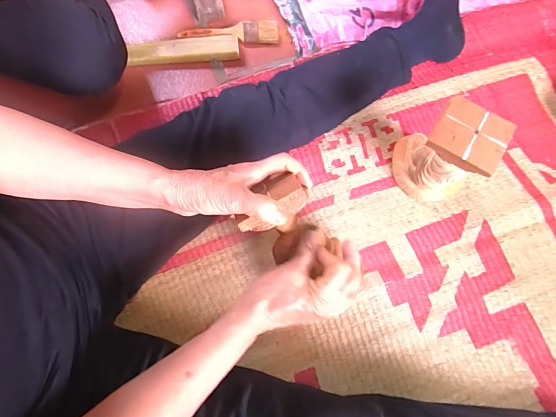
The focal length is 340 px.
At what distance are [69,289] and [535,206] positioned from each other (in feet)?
2.10

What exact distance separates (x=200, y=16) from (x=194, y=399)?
2.025 feet

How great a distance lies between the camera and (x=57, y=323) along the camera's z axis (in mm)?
311

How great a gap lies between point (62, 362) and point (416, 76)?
2.084 feet

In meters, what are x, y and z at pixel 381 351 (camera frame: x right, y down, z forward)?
(0.144, 0.199, 0.468)

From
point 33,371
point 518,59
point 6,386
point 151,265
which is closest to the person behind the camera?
point 6,386

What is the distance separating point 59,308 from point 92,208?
12.7 cm

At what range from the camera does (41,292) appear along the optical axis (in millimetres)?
306

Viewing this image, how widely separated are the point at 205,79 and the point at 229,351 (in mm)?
465

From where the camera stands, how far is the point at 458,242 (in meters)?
0.51

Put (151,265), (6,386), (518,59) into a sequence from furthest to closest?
(518,59)
(151,265)
(6,386)

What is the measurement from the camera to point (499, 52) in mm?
596

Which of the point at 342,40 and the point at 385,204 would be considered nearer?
the point at 385,204

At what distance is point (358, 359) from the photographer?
0.47m

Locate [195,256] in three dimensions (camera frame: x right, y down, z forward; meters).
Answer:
(-0.124, 0.073, 0.506)

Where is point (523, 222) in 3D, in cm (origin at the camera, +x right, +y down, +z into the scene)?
(37.5, 2.2, 51.3)

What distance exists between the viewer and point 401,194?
1.738 feet

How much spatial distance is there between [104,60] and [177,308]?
36.6 cm

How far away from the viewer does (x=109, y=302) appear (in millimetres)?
418

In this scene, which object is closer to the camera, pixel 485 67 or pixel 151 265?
pixel 151 265

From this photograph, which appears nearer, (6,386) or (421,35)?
(6,386)

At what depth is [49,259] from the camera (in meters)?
0.33

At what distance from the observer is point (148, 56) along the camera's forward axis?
58.6cm
